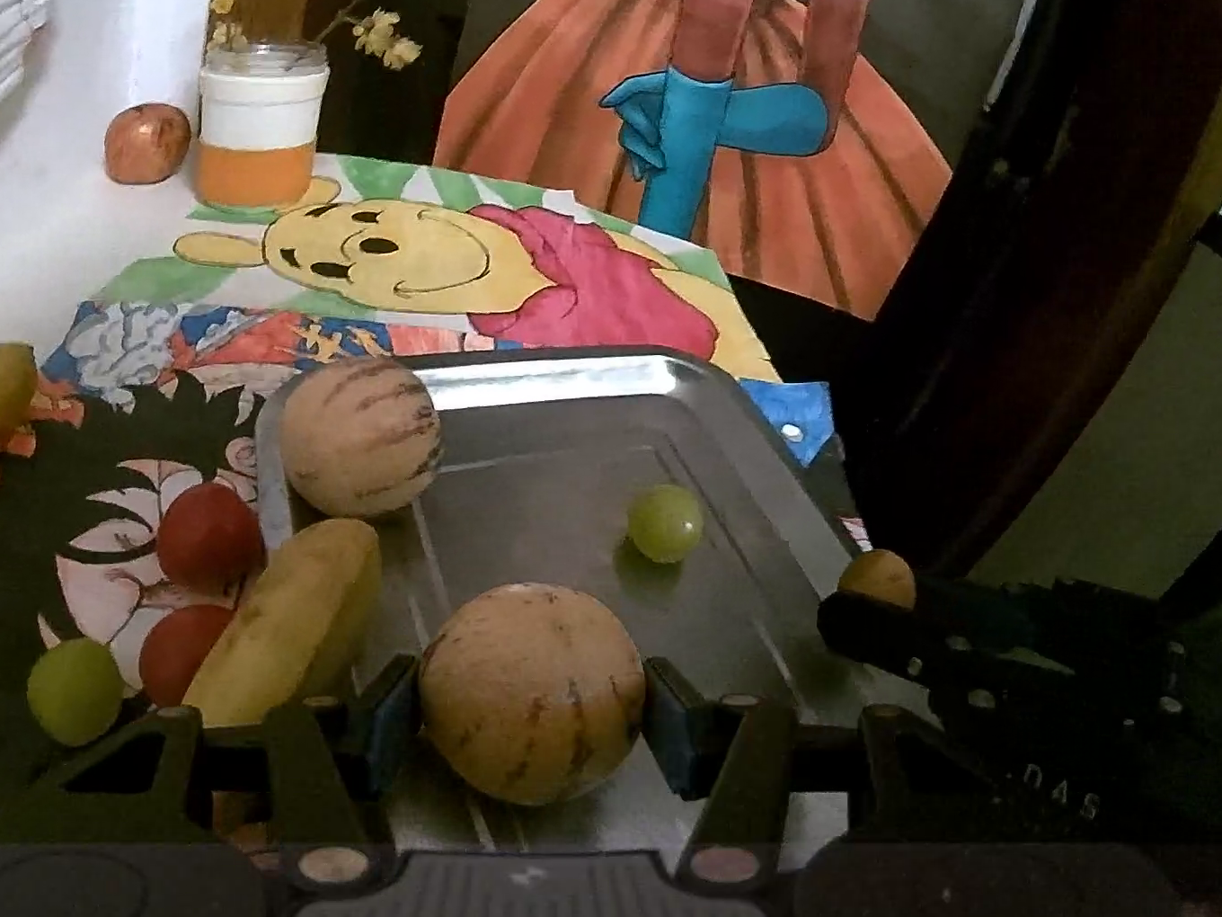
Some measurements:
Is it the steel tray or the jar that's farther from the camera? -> the jar
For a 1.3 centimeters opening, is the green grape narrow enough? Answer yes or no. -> no
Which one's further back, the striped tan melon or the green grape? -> the green grape
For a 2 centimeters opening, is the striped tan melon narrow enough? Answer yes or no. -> no
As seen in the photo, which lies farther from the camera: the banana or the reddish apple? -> the reddish apple
